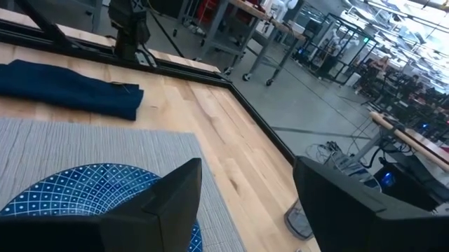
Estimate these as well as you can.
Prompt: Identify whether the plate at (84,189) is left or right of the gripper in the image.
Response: Left.

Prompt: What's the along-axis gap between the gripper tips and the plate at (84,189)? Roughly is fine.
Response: 6 inches.

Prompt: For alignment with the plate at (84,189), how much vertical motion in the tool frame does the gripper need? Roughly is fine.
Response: Down 5 inches.

